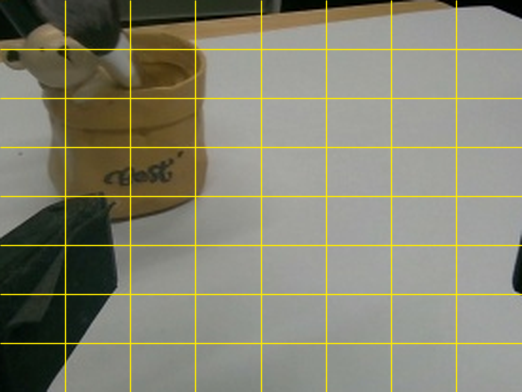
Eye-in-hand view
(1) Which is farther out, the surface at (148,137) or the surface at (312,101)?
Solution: the surface at (312,101)
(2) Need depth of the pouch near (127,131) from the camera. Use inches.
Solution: 7.4 inches
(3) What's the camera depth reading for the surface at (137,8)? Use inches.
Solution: 63.0 inches
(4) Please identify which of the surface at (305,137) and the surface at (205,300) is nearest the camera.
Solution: the surface at (205,300)
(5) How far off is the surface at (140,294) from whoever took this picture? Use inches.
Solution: 7.5 inches
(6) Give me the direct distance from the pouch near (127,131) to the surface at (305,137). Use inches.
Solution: 5.7 inches
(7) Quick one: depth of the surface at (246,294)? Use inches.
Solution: 7.7 inches
